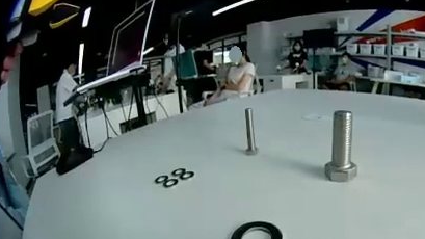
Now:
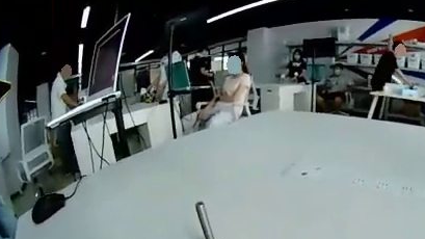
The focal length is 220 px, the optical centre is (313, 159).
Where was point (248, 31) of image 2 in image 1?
[248, 25]
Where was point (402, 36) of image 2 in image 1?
[400, 26]
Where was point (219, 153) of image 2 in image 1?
[238, 115]
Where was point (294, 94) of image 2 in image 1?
[296, 83]
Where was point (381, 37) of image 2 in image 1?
[380, 28]
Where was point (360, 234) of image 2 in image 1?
[362, 147]
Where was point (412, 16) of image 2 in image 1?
[409, 6]
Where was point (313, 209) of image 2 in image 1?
[324, 136]
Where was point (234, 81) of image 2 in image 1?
[238, 70]
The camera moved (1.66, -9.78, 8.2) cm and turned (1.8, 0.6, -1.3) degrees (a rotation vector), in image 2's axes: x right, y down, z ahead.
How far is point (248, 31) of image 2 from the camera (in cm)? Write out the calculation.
In image 1: (248, 25)
Lens distortion: too large to triangulate
Estimated depth ≈ 468.5 cm
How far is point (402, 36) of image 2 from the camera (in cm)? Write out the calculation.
In image 1: (400, 26)
Lens distortion: too large to triangulate
Estimated depth ≈ 351.9 cm
